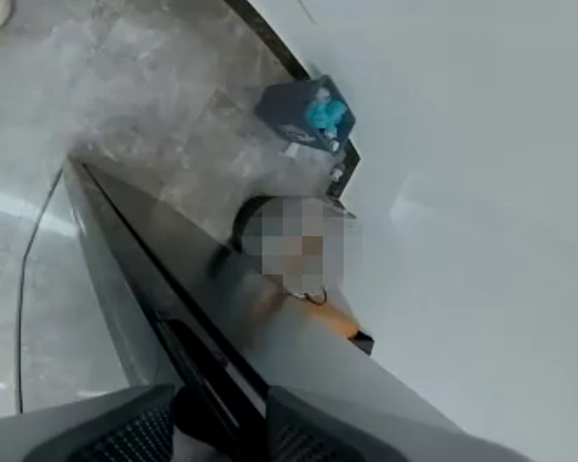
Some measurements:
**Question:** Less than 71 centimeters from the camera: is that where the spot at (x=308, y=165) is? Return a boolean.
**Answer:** false

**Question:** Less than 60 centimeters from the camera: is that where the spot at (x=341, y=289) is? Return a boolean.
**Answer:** false

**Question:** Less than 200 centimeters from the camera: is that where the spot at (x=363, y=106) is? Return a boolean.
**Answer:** true

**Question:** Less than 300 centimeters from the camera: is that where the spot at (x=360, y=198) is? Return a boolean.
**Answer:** true

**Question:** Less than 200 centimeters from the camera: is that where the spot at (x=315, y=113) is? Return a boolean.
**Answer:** true

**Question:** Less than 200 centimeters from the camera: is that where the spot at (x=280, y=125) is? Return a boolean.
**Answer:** true

